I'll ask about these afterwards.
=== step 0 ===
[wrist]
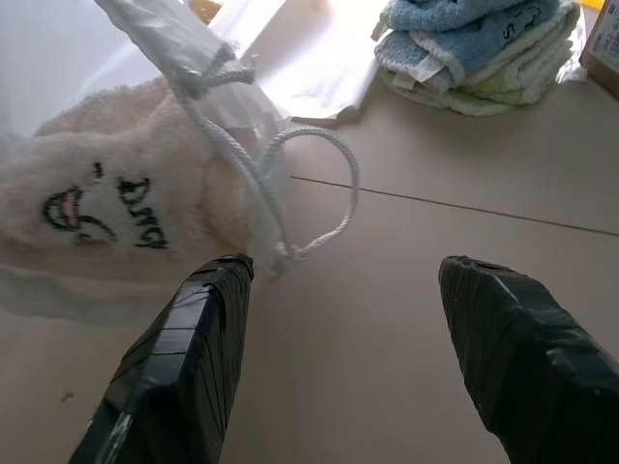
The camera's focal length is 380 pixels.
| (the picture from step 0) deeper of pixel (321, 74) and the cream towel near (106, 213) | Pixel (321, 74) |
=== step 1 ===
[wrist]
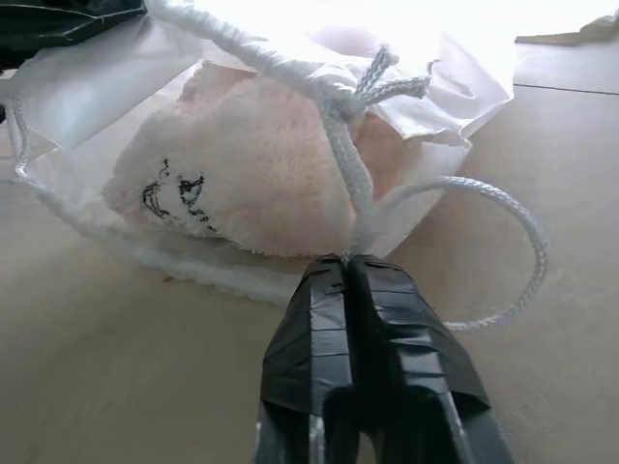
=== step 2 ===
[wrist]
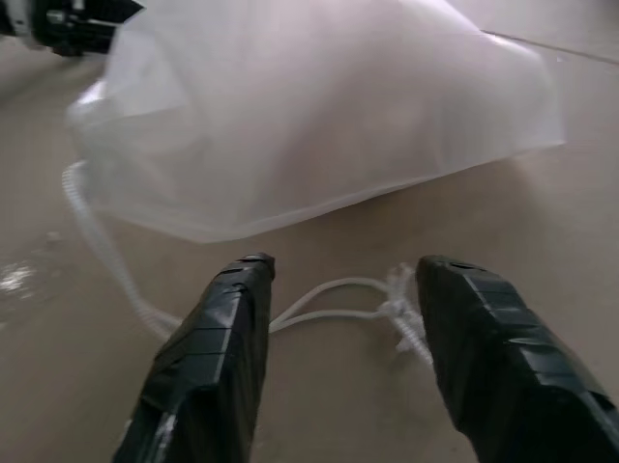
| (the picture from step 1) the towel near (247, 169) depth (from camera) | 12 cm |
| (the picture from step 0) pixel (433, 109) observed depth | 36 cm |
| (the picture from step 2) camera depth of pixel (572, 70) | 24 cm |
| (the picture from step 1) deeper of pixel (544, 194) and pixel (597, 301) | Pixel (544, 194) |
